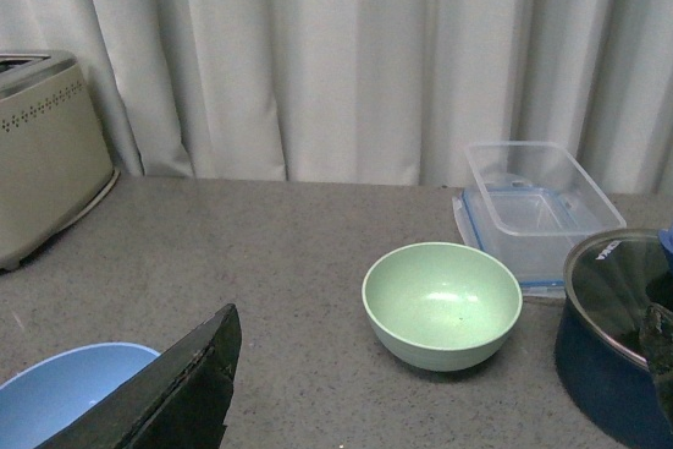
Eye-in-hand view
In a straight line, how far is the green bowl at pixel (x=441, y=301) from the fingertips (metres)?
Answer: 0.383 metres.
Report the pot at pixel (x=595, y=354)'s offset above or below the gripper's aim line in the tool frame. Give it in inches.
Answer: Down 7.5 inches.
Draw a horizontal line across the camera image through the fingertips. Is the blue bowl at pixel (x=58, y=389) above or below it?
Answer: Below.
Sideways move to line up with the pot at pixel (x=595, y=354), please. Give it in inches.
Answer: Right 5.3 inches.
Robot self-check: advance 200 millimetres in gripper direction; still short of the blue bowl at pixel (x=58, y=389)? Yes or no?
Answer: No.
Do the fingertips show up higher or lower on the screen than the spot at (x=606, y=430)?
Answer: Higher.
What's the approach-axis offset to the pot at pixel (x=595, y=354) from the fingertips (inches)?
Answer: 6.6 inches.
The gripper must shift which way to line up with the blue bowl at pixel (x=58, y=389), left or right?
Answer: Left.
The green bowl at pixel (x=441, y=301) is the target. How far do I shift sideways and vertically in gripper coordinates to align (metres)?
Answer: Right 0.040 metres; down 0.248 metres.
